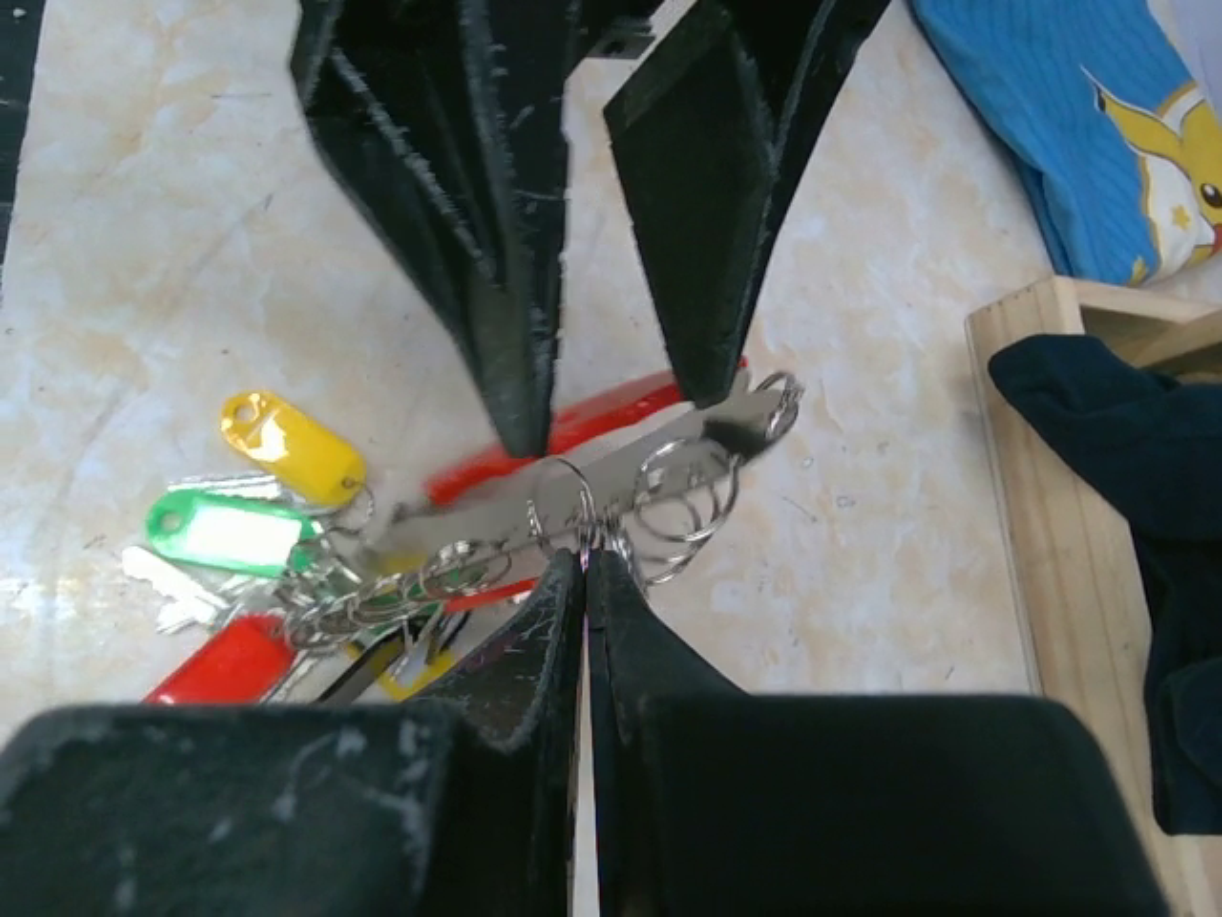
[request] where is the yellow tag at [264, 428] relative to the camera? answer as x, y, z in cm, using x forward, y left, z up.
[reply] (23.5, 10.9, 1.1)
